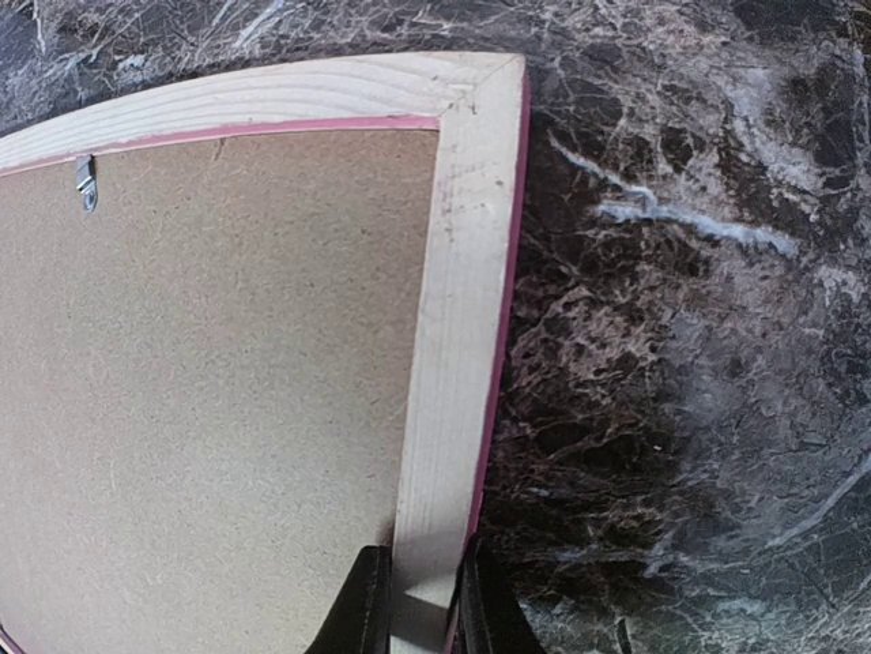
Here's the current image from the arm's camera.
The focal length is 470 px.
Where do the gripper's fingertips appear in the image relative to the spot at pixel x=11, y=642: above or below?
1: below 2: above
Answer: 2
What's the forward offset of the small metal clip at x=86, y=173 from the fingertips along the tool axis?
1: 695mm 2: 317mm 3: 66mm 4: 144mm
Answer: 3
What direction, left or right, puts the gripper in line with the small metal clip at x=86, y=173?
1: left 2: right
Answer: 1
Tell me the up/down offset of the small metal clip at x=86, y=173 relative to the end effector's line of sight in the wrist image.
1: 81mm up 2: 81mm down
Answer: 1
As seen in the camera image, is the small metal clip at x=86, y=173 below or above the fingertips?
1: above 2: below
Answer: 1
